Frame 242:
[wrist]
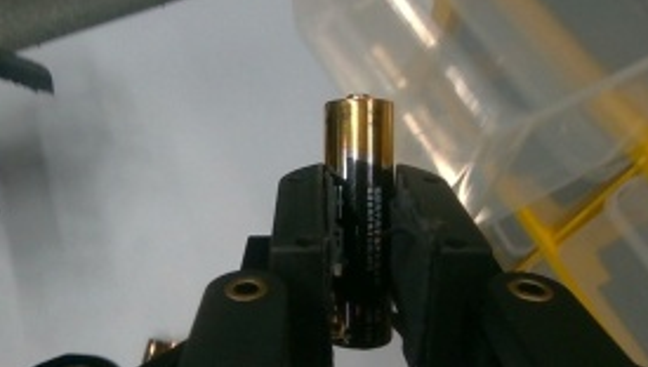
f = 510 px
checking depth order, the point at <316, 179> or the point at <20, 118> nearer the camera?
point at <316, 179>

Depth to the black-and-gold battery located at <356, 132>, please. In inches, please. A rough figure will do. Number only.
4

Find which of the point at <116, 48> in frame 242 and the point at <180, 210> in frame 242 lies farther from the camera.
point at <116, 48> in frame 242

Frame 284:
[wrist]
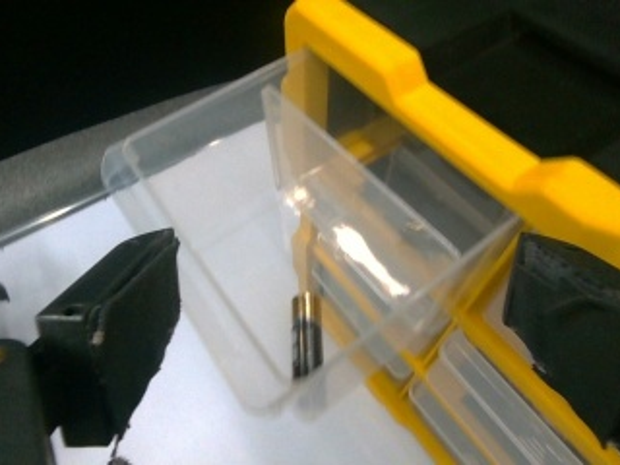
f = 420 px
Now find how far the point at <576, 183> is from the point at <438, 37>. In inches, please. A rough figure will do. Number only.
3

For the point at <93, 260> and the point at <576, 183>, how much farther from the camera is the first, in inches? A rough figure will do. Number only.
14

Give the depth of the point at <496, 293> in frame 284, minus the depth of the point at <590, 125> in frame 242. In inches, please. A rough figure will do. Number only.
2

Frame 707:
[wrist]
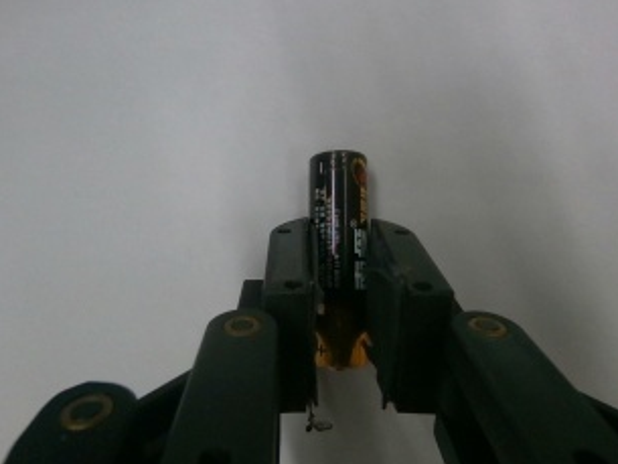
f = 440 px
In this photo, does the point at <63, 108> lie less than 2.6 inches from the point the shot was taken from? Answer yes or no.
No

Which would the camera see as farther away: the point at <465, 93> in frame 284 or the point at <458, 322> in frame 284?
point at <458, 322> in frame 284

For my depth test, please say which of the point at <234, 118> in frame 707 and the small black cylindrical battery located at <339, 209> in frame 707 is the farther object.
point at <234, 118> in frame 707

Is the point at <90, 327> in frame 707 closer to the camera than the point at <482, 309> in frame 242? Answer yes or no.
No

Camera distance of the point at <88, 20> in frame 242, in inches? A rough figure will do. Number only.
51

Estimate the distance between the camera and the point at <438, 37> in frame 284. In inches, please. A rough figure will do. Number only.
6

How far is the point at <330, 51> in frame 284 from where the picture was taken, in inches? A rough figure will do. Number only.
7

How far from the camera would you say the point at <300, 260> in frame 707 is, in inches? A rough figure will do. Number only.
3

